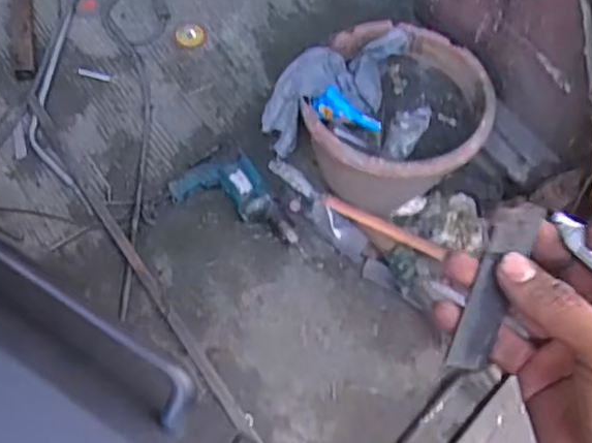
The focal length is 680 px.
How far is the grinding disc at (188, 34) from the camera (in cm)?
172.0
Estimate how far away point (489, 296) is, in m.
0.34
